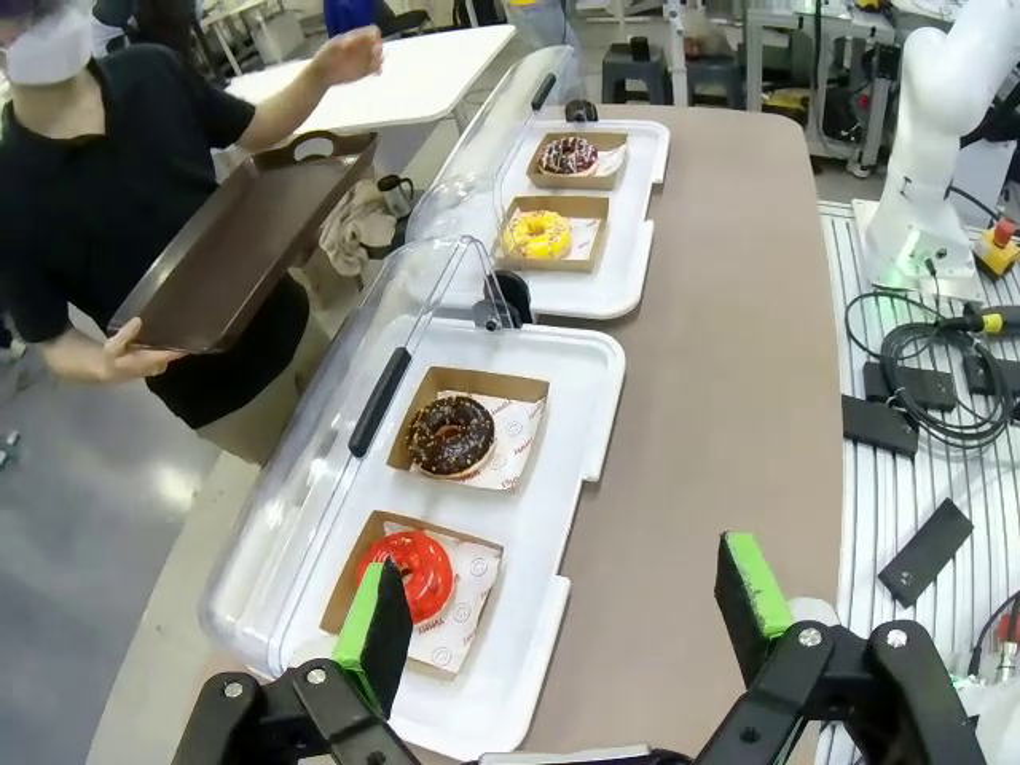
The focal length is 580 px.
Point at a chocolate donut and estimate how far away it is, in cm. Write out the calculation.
Location: (451, 437)
Opposite edges: (419, 466), (481, 404)
Size in the image = √((481 - 419)² + (466 - 404)²) = 88 px
Real size ≈ 9.1 cm
Depth = focal length × real size / size in the image = 580 × 9.1 / 88 = 60.0 cm
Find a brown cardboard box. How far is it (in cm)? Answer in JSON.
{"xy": [568, 206], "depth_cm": 78.7}
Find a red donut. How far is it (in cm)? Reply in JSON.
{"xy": [419, 557], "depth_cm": 50.6}
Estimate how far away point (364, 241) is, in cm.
169.4
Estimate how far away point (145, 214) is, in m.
0.66
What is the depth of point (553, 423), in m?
0.60
